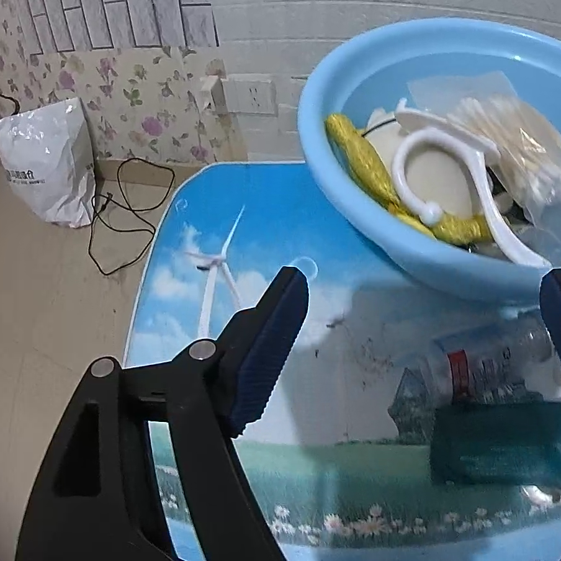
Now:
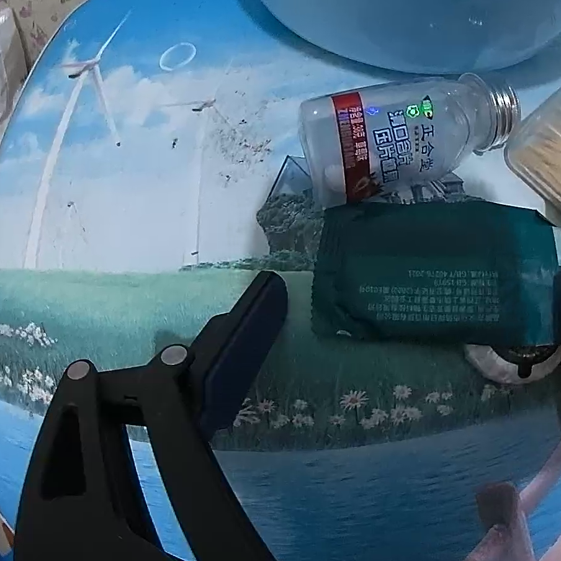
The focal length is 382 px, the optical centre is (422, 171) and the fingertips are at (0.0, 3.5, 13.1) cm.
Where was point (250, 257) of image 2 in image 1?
[385, 437]
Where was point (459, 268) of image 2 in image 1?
[520, 444]
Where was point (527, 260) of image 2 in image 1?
out of view
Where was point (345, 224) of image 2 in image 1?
[449, 416]
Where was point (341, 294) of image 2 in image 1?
[448, 460]
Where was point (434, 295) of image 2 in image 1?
[505, 460]
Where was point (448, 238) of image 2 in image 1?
[515, 426]
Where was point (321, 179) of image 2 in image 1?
[437, 394]
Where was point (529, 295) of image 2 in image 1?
out of view
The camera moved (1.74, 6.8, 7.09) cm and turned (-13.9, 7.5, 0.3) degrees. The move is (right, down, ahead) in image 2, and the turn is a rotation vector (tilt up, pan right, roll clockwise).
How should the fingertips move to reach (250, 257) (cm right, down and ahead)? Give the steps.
Same point in image 1: (385, 437)
Lens distortion: too large to triangulate
Depth ~ 12.0 cm
Right of the camera ~ -5.9 cm
Down from the camera ~ 3.0 cm
From the fingertips = (right, down, depth) - fingertips = (-5.9, 3.0, 12.0) - (0.0, 3.5, 13.1) = (-5.9, -0.5, -1.1) cm
Between the fingers? no
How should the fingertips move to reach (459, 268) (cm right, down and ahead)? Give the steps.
Same point in image 1: (520, 444)
Lens distortion: too large to triangulate
Depth ~ 11.7 cm
Right of the camera = (x - centre x) * depth / focal length = (459 - 422) * 11.7 / 382 = 1.1 cm
Down from the camera = (y - centre y) * depth / focal length = (268 - 171) * 11.7 / 382 = 3.0 cm
From the fingertips = (right, down, depth) - fingertips = (1.1, 3.0, 11.7) - (0.0, 3.5, 13.1) = (1.1, -0.5, -1.4) cm
Between the fingers? yes
